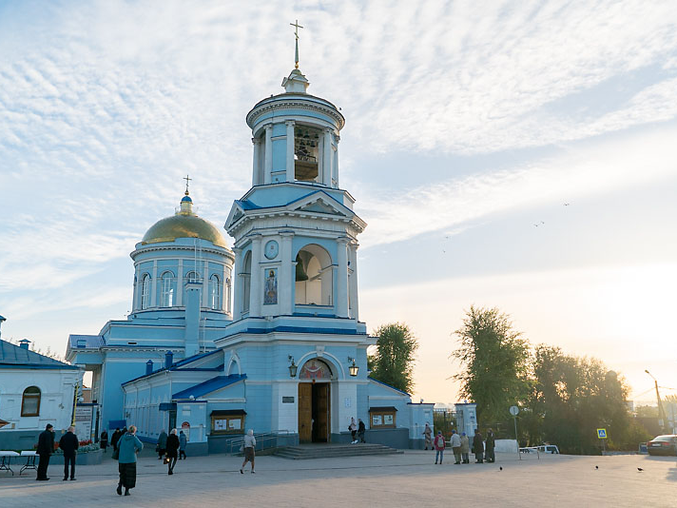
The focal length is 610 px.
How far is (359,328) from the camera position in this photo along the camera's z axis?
30858 mm

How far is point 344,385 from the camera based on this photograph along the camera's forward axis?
2907 cm

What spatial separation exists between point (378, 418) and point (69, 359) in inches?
1266

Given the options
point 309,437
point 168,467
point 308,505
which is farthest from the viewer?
point 309,437

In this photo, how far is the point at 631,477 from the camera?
18128 mm

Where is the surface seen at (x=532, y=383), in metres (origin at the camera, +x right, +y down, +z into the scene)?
(15.51, 10.35, 49.05)

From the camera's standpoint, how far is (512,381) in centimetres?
4477

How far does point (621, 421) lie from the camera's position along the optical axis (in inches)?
2048

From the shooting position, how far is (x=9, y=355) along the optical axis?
27.4m

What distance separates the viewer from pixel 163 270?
51.3 m

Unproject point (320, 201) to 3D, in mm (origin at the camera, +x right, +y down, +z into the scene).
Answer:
(-895, -2673, 30976)

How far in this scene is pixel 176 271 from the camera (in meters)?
51.2

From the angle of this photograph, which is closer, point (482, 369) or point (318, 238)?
point (318, 238)

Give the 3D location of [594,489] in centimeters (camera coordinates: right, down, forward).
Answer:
(612, 562, 1470)

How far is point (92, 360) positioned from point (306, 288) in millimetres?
24557

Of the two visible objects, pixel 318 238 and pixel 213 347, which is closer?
pixel 318 238

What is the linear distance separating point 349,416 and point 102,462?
11.0 metres

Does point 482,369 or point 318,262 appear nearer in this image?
point 318,262

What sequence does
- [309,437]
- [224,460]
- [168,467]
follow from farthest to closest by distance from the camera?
[309,437] > [224,460] > [168,467]

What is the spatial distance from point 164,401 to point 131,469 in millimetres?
19699

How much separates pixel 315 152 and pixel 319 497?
24382 millimetres

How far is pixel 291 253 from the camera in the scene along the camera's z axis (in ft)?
98.9

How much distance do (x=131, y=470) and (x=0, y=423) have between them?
289 inches
